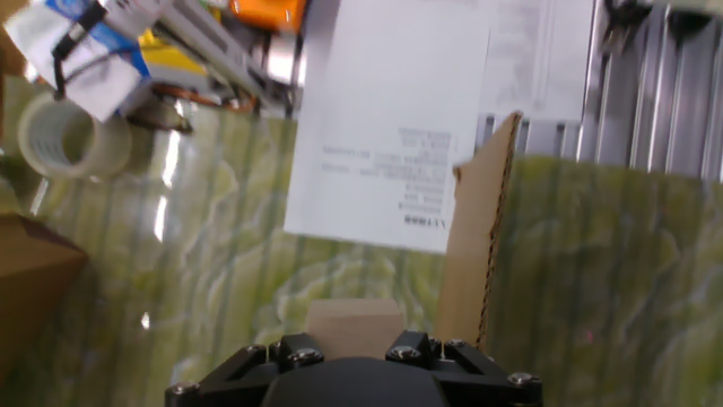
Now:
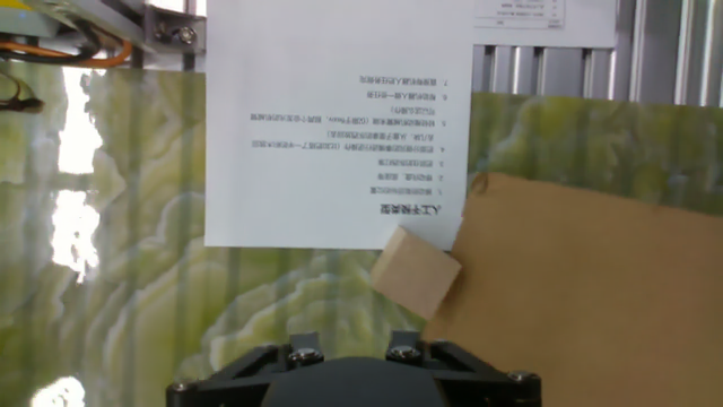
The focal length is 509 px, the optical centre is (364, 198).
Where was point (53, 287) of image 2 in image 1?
[181, 248]
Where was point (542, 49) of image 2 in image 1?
[528, 122]
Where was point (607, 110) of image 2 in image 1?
[574, 167]
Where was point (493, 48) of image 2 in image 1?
[492, 120]
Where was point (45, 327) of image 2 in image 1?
[173, 274]
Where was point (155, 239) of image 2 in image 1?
[252, 223]
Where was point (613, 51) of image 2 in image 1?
[581, 127]
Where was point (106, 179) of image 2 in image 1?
[226, 181]
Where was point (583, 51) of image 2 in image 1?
[558, 126]
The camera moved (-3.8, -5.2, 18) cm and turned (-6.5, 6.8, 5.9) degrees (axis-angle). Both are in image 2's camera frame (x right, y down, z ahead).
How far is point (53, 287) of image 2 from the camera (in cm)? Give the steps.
Same point in image 1: (181, 248)
Lens distortion: small
Corrected for the turn = (181, 248) rotated by (6.5, -6.8, -5.9) degrees = (115, 214)
Parallax in y = 214 - 287 = -73 px
Pixels from centre = 214 - 198 = 16 px
Depth = (focal length * move down - pixels from centre * move ahead) / parallax = (509 * (-5.2) - 16 * 18) / (-73) = (-2646.8 - 288) / (-73) = -2934.8 / (-73) = 40.2 cm
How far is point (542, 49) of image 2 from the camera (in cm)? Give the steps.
Same point in image 1: (528, 122)
Lens distortion: small
Corrected for the turn = (528, 122) rotated by (6.5, -6.8, -5.9) degrees = (455, 51)
Parallax in x = 455 - 542 = -87 px
Pixels from centre = 455 - 364 = 91 px
Depth = (focal length * move right - pixels from centre * move ahead) / parallax = (509 * (-3.8) - 91 * 18) / (-87) = (-1934.2 - 1638) / (-87) = -3572.2 / (-87) = 41.1 cm
